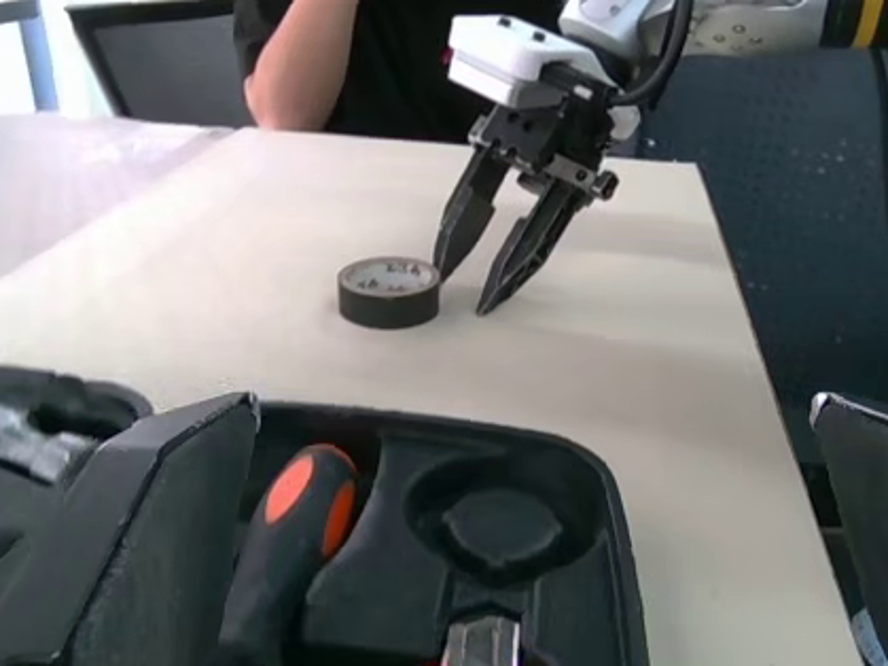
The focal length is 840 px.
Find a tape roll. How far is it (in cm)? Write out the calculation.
Pixel: (388, 293)
Endpoints: (340, 293), (439, 293)
Apparent size = 439 - 340 = 99 px
Physical size ≈ 4.9 cm
Depth = focal length * physical size / apparent size = 840 * 4.9 / 99 = 41.6 cm
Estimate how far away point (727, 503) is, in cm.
29.1
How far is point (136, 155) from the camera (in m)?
0.665
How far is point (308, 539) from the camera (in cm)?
23.0
